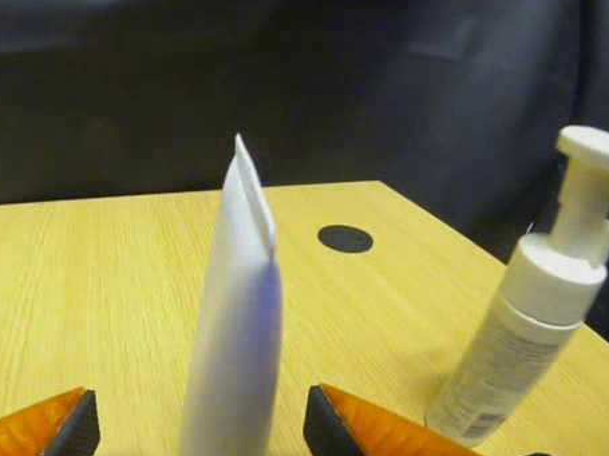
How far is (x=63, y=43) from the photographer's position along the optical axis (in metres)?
0.31

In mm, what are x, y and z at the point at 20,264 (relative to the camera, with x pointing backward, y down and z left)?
(-273, 34, 217)

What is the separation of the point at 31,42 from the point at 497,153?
2.127 feet

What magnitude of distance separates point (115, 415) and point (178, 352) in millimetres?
60

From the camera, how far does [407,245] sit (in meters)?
0.39

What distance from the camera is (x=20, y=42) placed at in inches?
11.48

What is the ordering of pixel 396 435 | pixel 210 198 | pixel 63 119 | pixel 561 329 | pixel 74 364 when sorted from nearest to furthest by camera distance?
pixel 396 435, pixel 561 329, pixel 74 364, pixel 63 119, pixel 210 198

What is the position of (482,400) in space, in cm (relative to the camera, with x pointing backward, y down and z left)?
(-18.6, 9.7, -9.4)

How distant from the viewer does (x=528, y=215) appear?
1.968ft

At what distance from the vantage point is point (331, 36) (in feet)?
1.39

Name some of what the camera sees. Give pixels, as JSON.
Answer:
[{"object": "tall tube", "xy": [232, 345]}]

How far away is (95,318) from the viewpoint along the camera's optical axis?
240 millimetres

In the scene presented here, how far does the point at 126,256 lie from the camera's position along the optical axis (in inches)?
12.18

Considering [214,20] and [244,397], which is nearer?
[244,397]

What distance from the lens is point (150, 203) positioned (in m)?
0.40

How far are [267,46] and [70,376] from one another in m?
0.38

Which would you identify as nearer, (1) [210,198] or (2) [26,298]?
(2) [26,298]

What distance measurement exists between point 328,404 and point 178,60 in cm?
37.2
